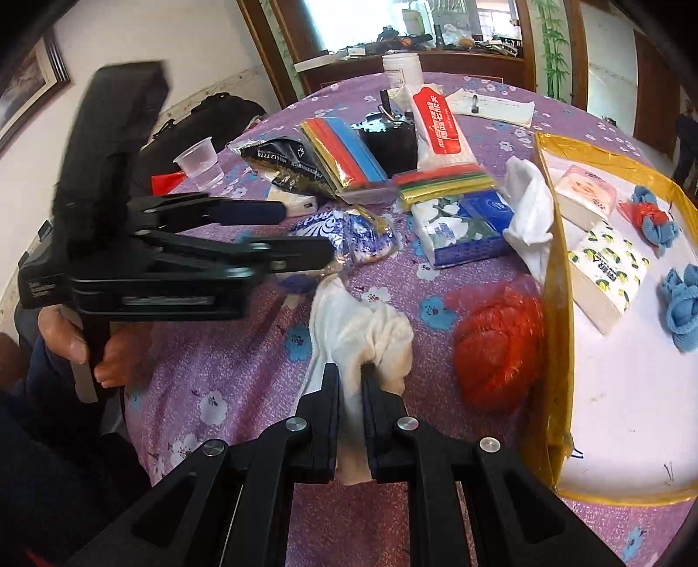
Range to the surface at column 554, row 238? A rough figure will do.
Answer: Depth: 0.12 m.
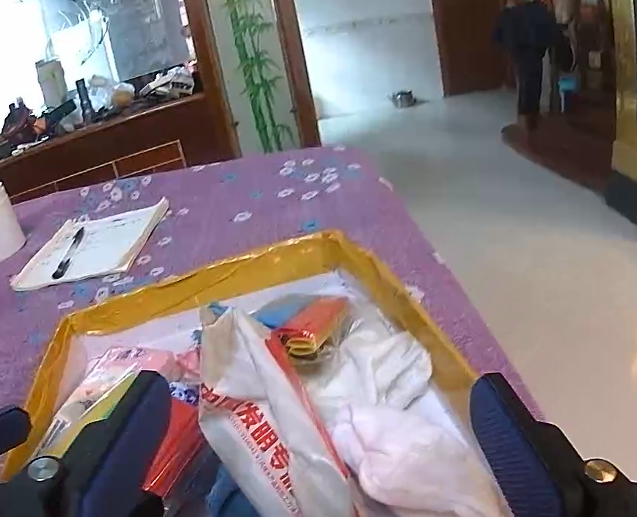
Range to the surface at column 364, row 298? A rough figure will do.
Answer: Depth: 0.31 m.
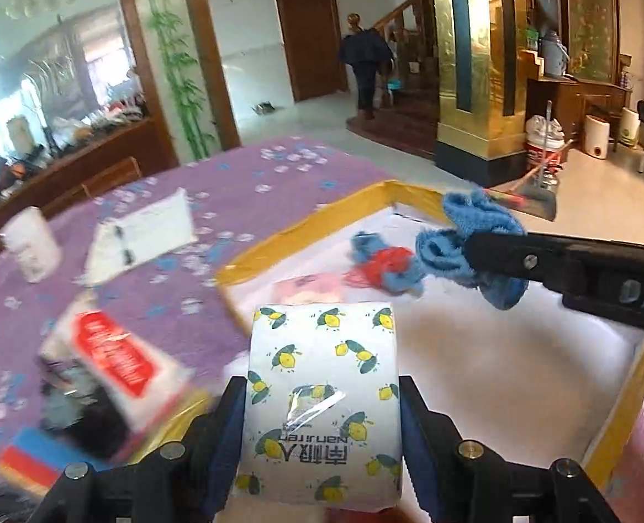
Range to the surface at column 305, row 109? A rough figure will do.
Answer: Depth: 4.20 m.
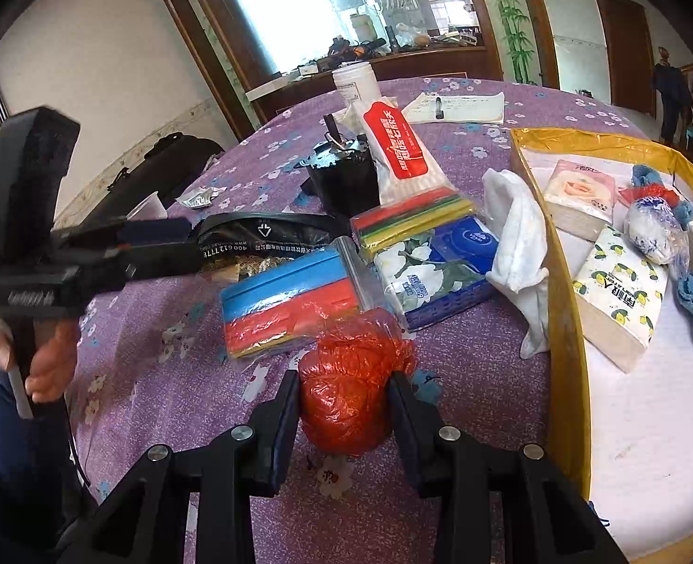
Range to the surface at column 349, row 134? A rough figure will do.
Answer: Depth: 0.24 m.
